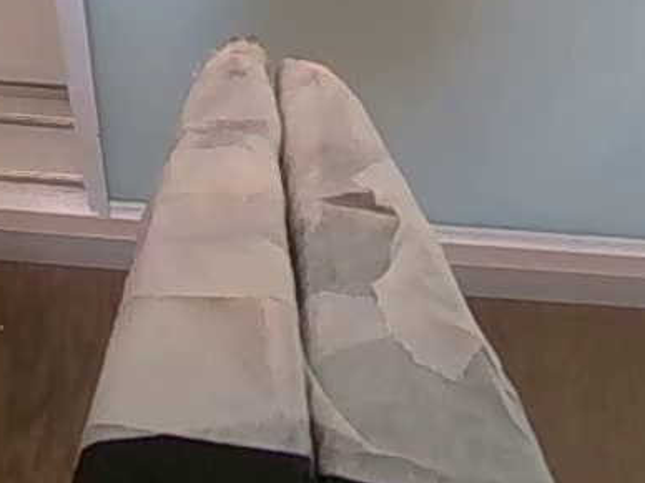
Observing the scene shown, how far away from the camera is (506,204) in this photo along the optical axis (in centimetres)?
66.2

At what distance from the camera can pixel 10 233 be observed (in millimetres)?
696

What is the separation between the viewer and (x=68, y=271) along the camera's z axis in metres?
0.73

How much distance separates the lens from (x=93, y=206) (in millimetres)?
664

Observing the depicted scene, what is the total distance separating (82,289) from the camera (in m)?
0.73

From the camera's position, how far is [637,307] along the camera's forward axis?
2.555 ft

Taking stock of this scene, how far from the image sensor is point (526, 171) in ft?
2.05

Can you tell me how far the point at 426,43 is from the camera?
1.639 ft

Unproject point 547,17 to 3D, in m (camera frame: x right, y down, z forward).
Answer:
(0.097, -0.100, 0.483)

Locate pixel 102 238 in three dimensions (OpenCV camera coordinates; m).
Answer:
(-0.148, -0.003, 0.709)

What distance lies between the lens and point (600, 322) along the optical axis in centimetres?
77.2

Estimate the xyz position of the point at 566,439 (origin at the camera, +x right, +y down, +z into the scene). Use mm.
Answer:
(154, 126, 741)
